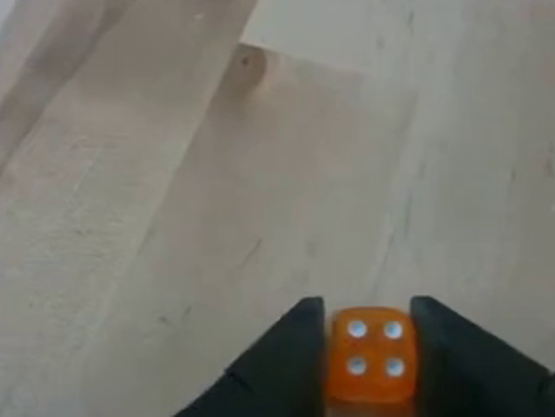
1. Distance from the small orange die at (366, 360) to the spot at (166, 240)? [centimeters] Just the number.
4
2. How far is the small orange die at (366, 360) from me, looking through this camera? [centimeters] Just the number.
9
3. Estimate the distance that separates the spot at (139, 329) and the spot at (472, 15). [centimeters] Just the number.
9
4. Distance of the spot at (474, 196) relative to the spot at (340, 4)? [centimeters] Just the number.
5
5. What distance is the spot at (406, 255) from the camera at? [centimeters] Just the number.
11
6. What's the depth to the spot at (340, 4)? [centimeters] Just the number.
13
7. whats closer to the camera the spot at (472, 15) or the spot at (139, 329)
spot at (139, 329)
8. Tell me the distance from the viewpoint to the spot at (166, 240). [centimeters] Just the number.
11
